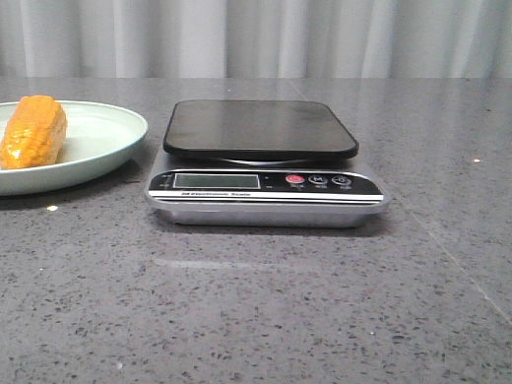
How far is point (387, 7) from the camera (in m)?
0.720
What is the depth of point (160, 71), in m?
0.832
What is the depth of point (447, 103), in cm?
77.8
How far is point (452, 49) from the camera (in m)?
0.764
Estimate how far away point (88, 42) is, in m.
0.822
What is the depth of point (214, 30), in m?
0.732
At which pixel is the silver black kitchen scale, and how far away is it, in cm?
(260, 163), 33.1 cm
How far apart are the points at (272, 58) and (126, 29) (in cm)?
24.2
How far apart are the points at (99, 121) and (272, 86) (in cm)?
43.0
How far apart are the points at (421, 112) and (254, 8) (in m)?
0.341
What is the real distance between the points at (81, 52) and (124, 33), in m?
0.122
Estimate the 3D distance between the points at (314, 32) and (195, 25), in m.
0.199
